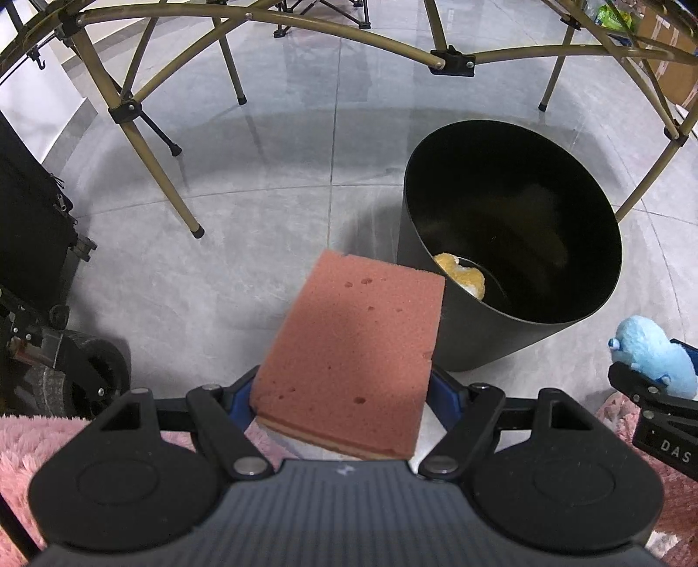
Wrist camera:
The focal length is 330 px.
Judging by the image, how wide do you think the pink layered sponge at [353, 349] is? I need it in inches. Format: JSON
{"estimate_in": 2.6}
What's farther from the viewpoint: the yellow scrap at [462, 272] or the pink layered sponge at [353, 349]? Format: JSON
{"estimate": "yellow scrap"}
